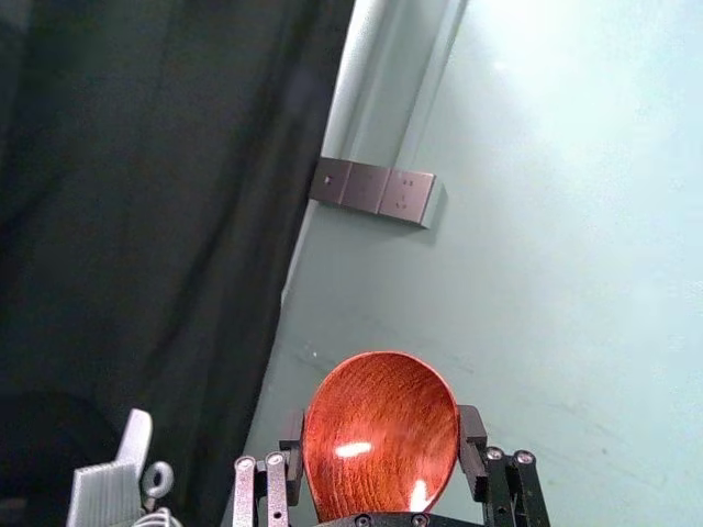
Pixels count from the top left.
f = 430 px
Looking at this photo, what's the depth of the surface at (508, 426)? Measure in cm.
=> Close to 63.3 cm.
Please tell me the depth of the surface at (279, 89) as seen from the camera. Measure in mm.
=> It's 810 mm away.
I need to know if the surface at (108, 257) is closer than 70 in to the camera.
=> yes
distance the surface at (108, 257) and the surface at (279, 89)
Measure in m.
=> Close to 0.428 m.
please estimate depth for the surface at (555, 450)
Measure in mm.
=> Estimated at 595 mm.
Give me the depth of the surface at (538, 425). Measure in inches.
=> I'd say 24.0 in.
